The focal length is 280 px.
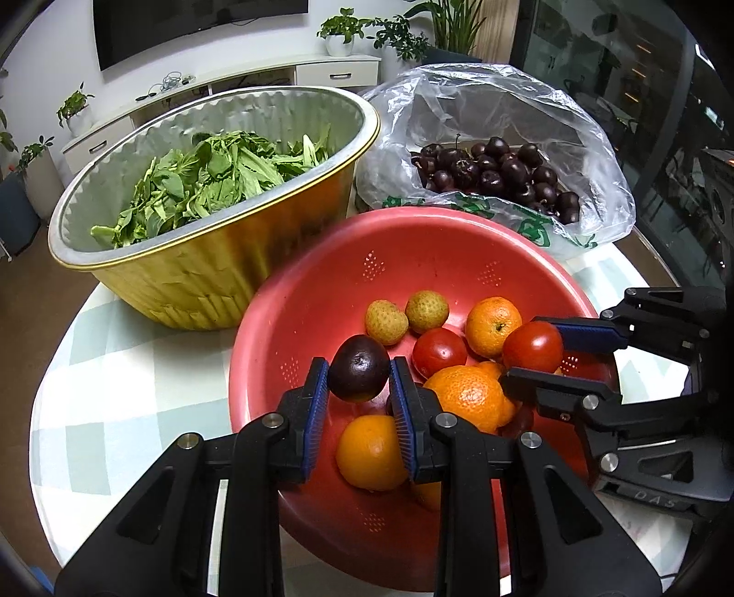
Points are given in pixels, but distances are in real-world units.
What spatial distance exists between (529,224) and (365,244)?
0.384 feet

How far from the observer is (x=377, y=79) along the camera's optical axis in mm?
1482

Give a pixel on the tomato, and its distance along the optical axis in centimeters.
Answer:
[532,347], 11.5 centimeters

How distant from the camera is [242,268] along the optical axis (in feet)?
0.415

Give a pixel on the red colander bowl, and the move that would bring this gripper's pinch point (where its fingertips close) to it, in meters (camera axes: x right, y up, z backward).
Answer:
(413,239), offset (0.033, 0.068, -0.036)

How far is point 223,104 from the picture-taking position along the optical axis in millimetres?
219

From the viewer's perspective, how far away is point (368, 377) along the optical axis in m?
0.107

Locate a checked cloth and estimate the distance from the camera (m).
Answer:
(119, 368), 0.147 m

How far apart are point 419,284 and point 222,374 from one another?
0.139 m

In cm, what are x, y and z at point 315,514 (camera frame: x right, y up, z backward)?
(-1.5, -7.6, -7.6)

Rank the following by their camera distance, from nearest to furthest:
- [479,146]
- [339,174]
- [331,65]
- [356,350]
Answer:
[356,350], [339,174], [479,146], [331,65]

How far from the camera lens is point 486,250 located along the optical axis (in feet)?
0.540

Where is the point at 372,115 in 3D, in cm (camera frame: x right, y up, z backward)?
(0.9, 11.1, -15.1)

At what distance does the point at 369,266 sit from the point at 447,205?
0.211 feet

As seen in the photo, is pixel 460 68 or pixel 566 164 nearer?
pixel 460 68

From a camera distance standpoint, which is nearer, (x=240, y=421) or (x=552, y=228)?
(x=240, y=421)

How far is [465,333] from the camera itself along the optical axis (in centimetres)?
17.8

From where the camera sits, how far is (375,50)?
4.344ft

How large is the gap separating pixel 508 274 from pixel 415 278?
0.204ft

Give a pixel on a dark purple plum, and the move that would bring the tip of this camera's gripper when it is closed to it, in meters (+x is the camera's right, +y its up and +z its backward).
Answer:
(358, 368), offset (0.000, 0.006, 0.024)

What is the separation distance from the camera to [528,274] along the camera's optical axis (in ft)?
0.508
